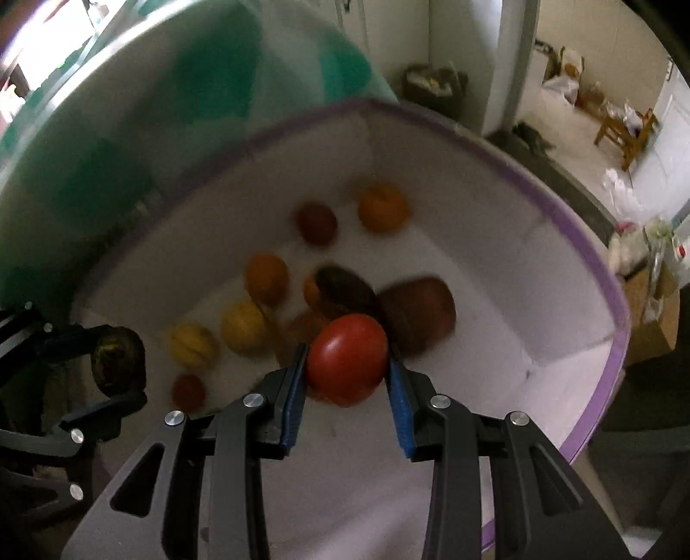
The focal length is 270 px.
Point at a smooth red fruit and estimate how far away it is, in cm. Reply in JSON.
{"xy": [348, 354], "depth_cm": 10.1}
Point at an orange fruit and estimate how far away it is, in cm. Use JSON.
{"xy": [267, 277], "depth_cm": 21.0}
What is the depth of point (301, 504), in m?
0.164
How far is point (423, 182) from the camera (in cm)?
20.8
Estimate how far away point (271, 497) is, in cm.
16.9
